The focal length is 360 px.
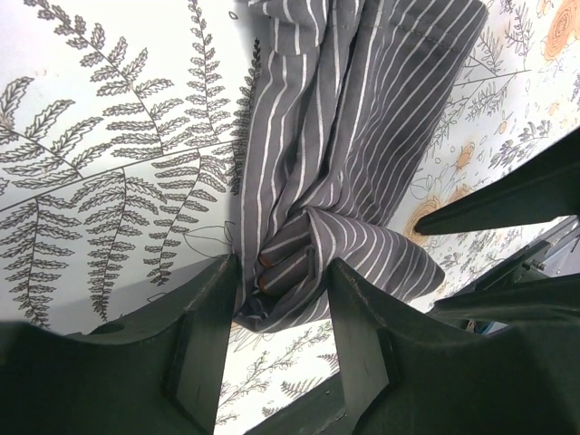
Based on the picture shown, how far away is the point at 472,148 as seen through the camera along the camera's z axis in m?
0.24

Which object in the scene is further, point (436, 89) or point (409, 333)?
point (436, 89)

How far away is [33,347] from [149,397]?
0.03 metres

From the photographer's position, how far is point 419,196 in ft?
0.74

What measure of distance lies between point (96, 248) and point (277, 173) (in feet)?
0.23

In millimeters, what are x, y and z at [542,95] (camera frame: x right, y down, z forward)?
(204, -99, 276)

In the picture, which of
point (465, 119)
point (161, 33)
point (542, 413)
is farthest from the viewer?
point (465, 119)

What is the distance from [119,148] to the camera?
10.5cm

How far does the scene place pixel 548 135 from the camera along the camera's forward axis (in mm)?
324

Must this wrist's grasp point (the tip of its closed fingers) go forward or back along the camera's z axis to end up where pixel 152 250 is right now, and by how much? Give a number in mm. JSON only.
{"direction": "back", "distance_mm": 22}

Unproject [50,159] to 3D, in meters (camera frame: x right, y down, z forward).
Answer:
(-0.063, -0.017, 0.096)

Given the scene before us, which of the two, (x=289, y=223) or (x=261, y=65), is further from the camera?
(x=289, y=223)

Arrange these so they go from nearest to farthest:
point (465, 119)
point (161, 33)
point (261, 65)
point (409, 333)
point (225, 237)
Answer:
point (409, 333)
point (161, 33)
point (261, 65)
point (225, 237)
point (465, 119)

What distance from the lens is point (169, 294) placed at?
9.9cm

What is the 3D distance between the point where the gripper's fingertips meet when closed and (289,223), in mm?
18

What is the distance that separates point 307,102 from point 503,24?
6.00 inches

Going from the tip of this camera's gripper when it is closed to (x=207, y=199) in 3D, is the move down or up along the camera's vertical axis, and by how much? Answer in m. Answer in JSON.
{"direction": "up", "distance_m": 0.026}

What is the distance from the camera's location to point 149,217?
0.12 metres

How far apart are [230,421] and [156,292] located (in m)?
0.12

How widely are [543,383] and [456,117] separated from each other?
0.701 ft

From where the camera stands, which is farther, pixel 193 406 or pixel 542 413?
pixel 193 406

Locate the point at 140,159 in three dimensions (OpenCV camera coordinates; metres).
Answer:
(-0.044, -0.019, 0.111)

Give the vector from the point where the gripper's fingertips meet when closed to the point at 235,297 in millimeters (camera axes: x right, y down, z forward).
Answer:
(-19, 14, 0)

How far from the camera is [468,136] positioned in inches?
9.15

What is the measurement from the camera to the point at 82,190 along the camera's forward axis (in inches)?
4.10

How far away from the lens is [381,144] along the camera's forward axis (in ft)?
0.53
